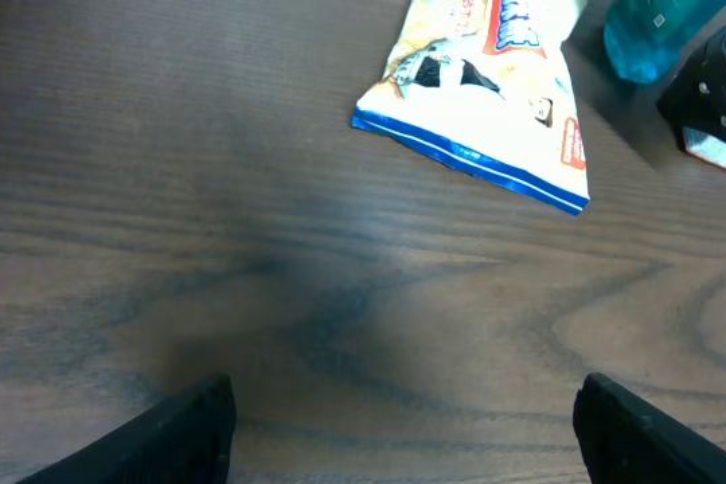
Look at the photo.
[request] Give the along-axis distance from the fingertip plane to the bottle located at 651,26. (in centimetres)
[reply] The approach-axis offset between the TCP and the bottle located at 651,26 is 24.2 centimetres.
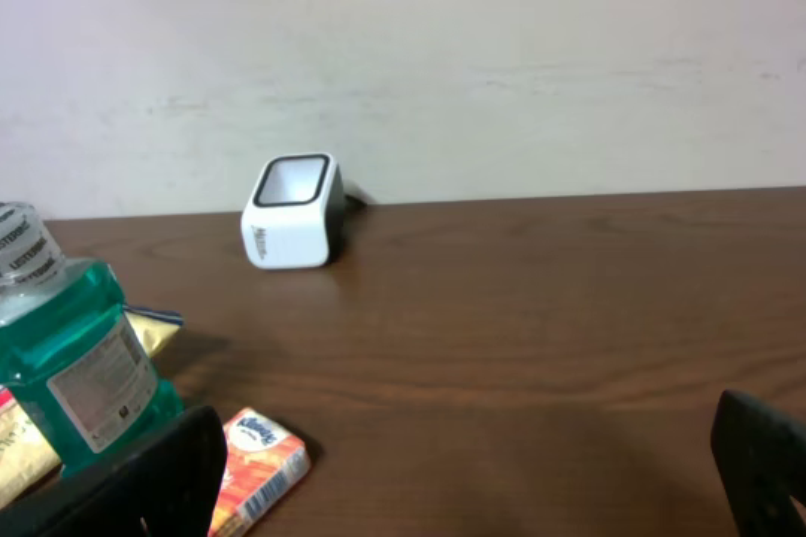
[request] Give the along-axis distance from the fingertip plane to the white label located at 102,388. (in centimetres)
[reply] The approach-axis offset between the TCP and the white label located at 102,388 is 13.8 centimetres.
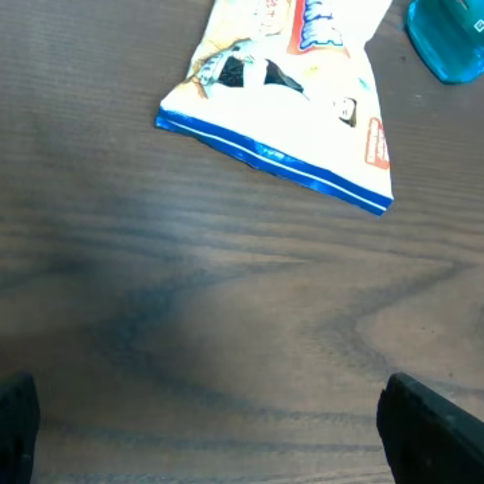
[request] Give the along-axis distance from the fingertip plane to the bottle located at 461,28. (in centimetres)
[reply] The approach-axis offset between the TCP and the bottle located at 461,28 is 26.7 centimetres.
